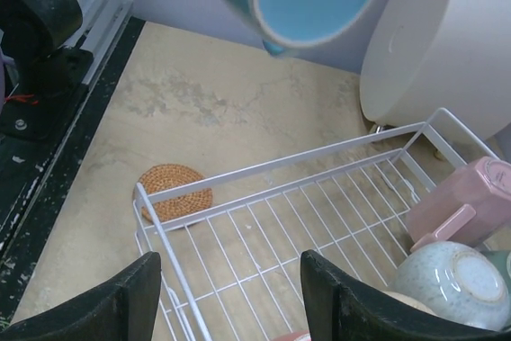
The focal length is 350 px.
Of the two candidates, the pale pink faceted ceramic mug seen at (471, 203) and the light blue cup seen at (291, 25), the one nearest the TCP is the light blue cup.
